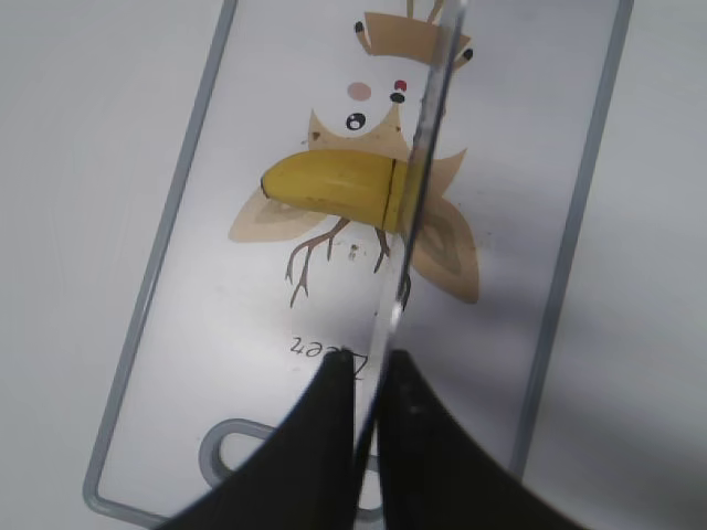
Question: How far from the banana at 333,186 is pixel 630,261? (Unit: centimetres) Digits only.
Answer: 16.7

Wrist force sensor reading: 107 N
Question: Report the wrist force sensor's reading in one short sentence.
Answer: The wrist force sensor reads 107 N.

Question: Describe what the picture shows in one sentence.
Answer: A yellow banana-like object, which looks like a toy, lies on a white board with a grey rim and cartoon animal artwork, with a dark blurry gripper part in the foreground.

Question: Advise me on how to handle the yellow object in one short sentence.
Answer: Grip it gently across its narrow width so it doesn't slip or get squashed.

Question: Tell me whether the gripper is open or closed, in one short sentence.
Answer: I can't tell for sure, because only a blurry, edge-on part of the gripper is in view.

